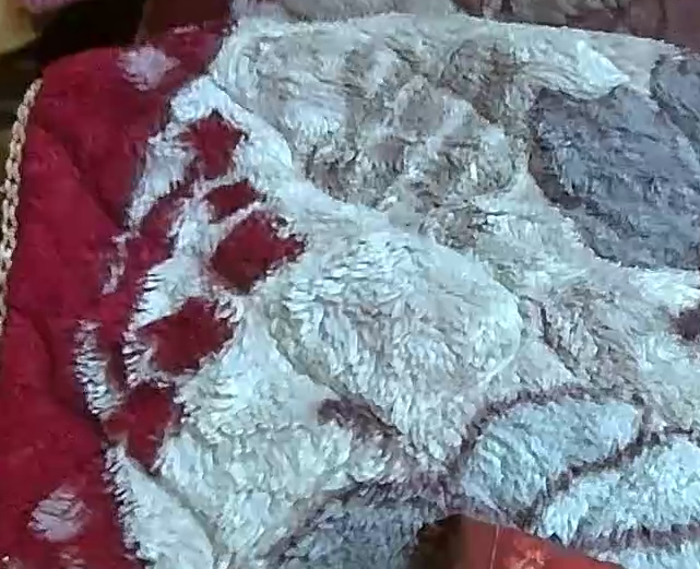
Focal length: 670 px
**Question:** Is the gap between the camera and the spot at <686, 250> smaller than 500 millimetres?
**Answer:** yes

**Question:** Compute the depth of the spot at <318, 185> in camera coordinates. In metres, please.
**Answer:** ~0.218 metres

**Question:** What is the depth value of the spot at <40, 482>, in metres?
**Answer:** ~0.166 metres

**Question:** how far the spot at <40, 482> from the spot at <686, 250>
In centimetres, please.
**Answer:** ~20.6 centimetres

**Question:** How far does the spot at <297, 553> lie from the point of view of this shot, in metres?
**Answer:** ~0.140 metres

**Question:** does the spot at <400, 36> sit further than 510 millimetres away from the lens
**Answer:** no

